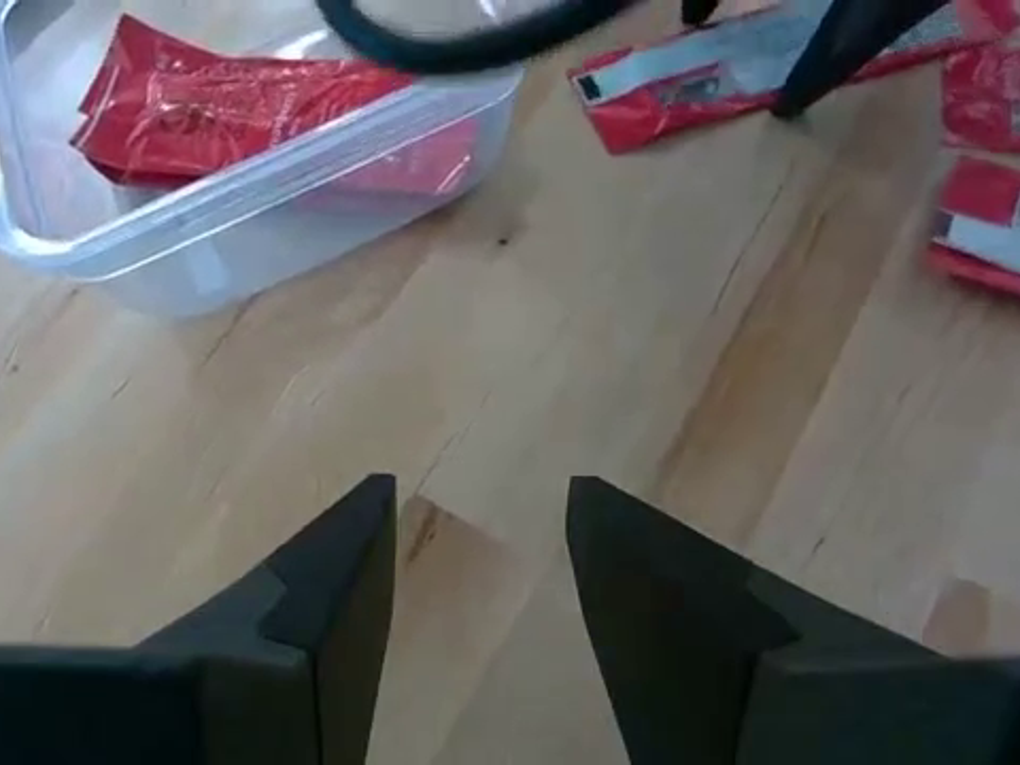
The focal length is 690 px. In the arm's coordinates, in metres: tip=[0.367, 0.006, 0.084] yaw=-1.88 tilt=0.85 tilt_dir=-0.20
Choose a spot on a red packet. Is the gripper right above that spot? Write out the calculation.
Red packet: pixel (1014, 88)
Going straight down, the gripper lands at: (496, 614)
Offset right in the picture ≈ 0.190 m
Offset up in the picture ≈ 0.170 m
Picture right, in the arm's axes = (cos(yaw), sin(yaw)) = (cos(-1.88), sin(-1.88)) = (-0.304, -0.953)
Picture up, in the arm's axes = (-sin(yaw), cos(yaw)) = (0.953, -0.304)
Move = offset right × picture right + offset up × picture up = 0.190 × (-0.304, -0.953) + 0.170 × (0.953, -0.304) = (0.104, -0.233) m
Goal = tip + move = (0.367, 0.006) + (0.104, -0.233) = (0.471, -0.227) m
Distance to move = √(0.104² + (-0.233)²) = 0.255 m
Lined up (within 0.02 m)? 0.255 ≥ 0.02, so no
